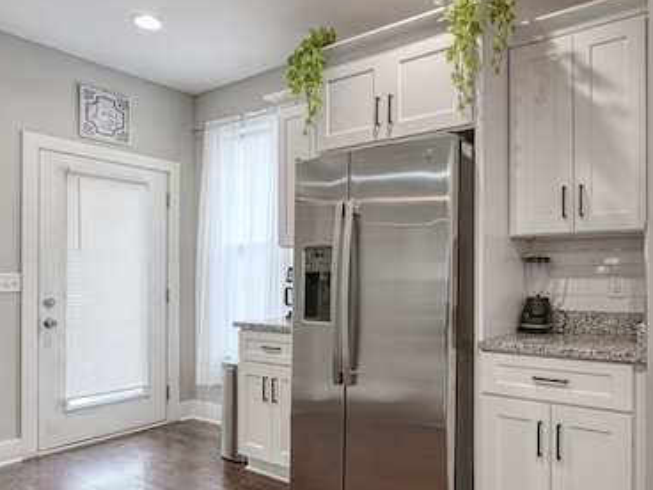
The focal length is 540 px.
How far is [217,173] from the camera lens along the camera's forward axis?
4608 millimetres

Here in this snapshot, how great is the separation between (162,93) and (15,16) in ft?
4.06

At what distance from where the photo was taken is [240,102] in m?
4.57

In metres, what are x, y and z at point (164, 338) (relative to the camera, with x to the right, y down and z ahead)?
(-1.32, 0.79, 4.68)

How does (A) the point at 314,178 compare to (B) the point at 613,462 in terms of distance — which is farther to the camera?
(A) the point at 314,178

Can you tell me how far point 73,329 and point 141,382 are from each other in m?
0.68

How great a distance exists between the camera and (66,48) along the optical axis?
4.16 m

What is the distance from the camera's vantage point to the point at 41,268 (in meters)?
4.01

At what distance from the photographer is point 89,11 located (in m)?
3.56

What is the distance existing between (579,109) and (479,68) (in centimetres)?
49

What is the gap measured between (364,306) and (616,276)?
1242 millimetres

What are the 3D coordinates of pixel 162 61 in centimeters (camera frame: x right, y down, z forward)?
(-116, -133, 428)

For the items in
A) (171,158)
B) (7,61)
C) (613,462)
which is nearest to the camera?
(613,462)

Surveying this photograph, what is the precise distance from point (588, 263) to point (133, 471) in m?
3.00

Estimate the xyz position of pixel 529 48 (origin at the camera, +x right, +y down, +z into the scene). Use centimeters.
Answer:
(96, -92, 249)

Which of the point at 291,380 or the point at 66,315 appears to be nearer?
the point at 291,380

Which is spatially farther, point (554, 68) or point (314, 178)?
point (314, 178)

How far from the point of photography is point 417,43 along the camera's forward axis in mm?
2592

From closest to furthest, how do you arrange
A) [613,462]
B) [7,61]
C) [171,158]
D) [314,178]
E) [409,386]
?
[613,462] < [409,386] < [314,178] < [7,61] < [171,158]

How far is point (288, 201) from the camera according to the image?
357 centimetres

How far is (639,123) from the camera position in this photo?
2167 millimetres

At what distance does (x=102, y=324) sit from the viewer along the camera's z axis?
14.2ft

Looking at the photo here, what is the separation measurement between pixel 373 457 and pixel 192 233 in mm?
3003
